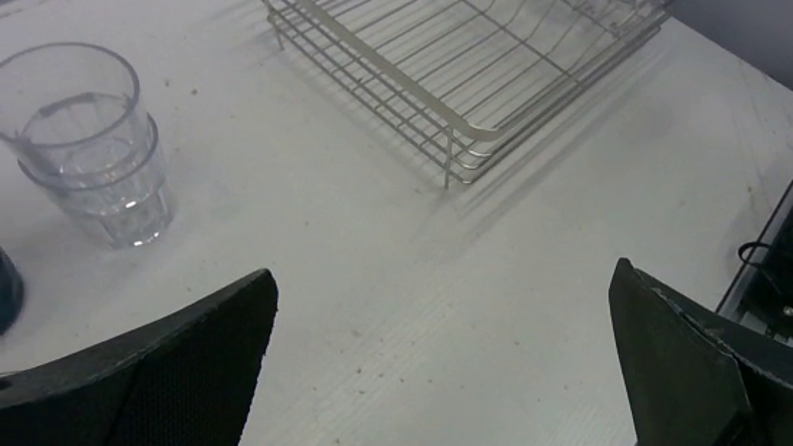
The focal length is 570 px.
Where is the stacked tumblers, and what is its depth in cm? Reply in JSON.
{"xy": [95, 157], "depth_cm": 33.6}
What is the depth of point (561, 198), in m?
0.538
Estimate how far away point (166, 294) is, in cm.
41.4
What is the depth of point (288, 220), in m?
0.469
